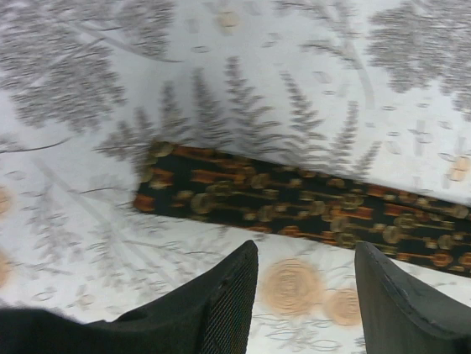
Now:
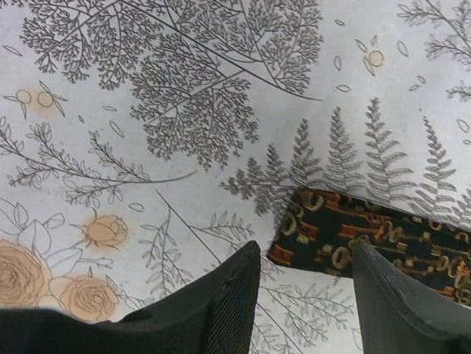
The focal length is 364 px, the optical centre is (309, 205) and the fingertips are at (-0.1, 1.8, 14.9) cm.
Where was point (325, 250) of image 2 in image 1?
[182, 196]
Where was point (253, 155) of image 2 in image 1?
[124, 119]
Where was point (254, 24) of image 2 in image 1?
out of view
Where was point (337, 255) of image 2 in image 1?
[199, 201]
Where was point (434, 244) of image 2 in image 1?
[305, 190]
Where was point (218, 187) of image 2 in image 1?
[93, 151]
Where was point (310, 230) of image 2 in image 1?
[165, 177]
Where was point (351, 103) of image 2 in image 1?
[211, 63]
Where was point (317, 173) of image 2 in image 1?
[188, 132]
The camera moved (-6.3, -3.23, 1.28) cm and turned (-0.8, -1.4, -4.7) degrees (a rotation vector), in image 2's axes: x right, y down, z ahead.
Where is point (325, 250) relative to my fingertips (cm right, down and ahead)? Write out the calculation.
In image 1: (182, 196)
Lens distortion: small
Without the rotation = (182, 196) rotated by (0.8, 1.4, 4.7) degrees = (193, 181)
Shift in x = 193 - 325 = -132 px
Pixels from centre = 193 - 309 = -116 px
Depth = (focal length * move right - pixels from centre * move ahead) / shift = (364 * (-6.3) - (-116) * 1.28) / (-132) = (-2293.2 - (-148.48)) / (-132) = -2144.72 / (-132) = 16.2 cm
Right of the camera = (x - centre x) * depth / focal length = (325 - 309) * 16.2 / 364 = 0.7 cm
Down from the camera = (y - centre y) * depth / focal length = (250 - 205) * 16.2 / 364 = 2.0 cm
From the fingertips = (right, down, depth) - fingertips = (0.7, 2.0, 16.2) - (-0.1, 1.8, 14.9) = (0.8, 0.2, 1.3) cm
Between the fingers? maybe
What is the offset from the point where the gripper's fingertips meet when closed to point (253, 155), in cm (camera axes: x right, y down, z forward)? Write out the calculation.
In image 1: (124, 119)
Lens distortion: small
Without the rotation = (124, 119) rotated by (0.8, 1.4, 4.7) degrees = (142, 100)
Shift in x = 142 - 253 = -111 px
Pixels from centre = 142 - 309 = -167 px
Depth = (focal length * move right - pixels from centre * move ahead) / shift = (364 * (-6.3) - (-167) * 1.28) / (-111) = (-2293.2 - (-213.76)) / (-111) = -2079.44 / (-111) = 18.7 cm
Right of the camera = (x - centre x) * depth / focal length = (253 - 309) * 18.7 / 364 = -2.9 cm
Down from the camera = (y - centre y) * depth / focal length = (155 - 205) * 18.7 / 364 = -2.6 cm
From the fingertips = (right, down, depth) - fingertips = (-2.9, -2.6, 18.7) - (-0.1, 1.8, 14.9) = (-2.8, -4.4, 3.8) cm
Between the fingers? no
